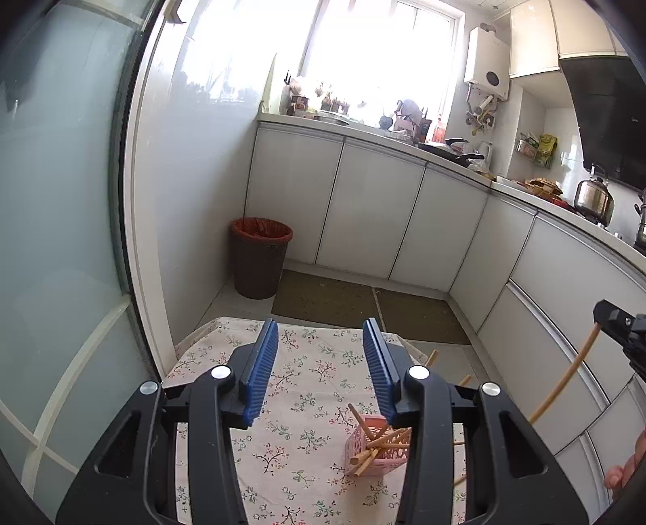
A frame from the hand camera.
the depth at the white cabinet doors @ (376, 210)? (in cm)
115.1 centimetres
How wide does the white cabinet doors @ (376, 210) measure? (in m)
0.395 metres
